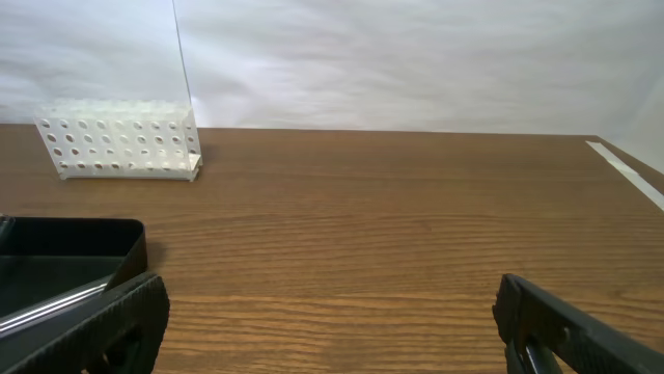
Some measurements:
how far is the surface at (564, 214) from the surface at (599, 204) in real life
Answer in inches. Digits only. -> 2.8
Looking at this photo, what's the depth of the surface at (421, 80)? Answer in inches. Digits only. -> 23.6
Determine whether the surface at (102, 92) or the surface at (120, 143) is closer to the camera. -> surface at (120, 143)
Quick one: depth of the surface at (44, 297)? Answer in inches. Digits only. -> 11.6
Distance, the surface at (421, 80) to the surface at (102, 92)? Answer in inches. Digits only. -> 21.9
What's the range from the camera to the surface at (599, 204)? Answer in inches. Digits only. -> 18.2
Does the surface at (564, 214) fall at a range of less than 25 inches from the camera? -> yes
